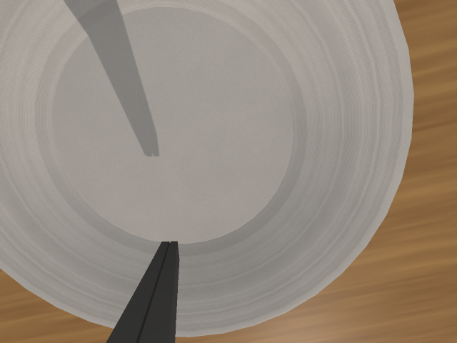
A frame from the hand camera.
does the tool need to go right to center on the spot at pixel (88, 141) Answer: Nope.
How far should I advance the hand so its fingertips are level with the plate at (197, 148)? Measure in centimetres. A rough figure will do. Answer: The plate at (197, 148): 2 cm.
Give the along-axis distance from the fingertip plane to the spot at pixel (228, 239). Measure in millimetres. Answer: Around 20 mm to go.
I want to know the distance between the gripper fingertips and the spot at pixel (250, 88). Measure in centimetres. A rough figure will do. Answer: Approximately 6 cm.
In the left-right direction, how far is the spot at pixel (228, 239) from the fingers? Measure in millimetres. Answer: Around 21 mm to the right.
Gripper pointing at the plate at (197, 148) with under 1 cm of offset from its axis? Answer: Nope.
